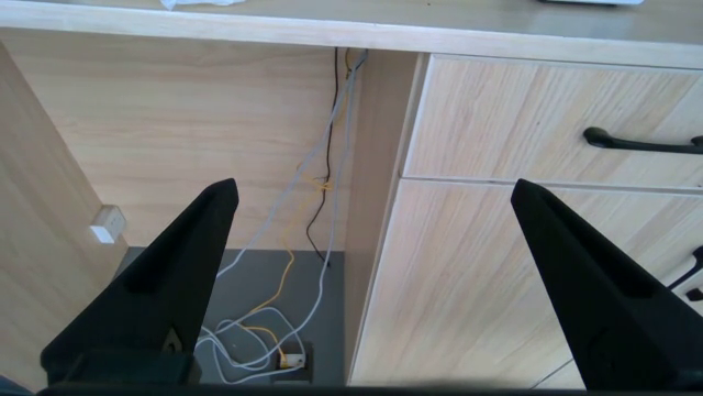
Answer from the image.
Q1. What's the depth to the spot at pixel (405, 358)? Round it. Write numbers in words.
A1. sixty-nine centimetres

Q2. Camera-to-spot at pixel (24, 63) range? Round it. Write numbers in words.
A2. seventy-three centimetres

Q3. Estimate the camera's range to the spot at pixel (423, 328). Round it. Write numbers in words.
A3. sixty-one centimetres

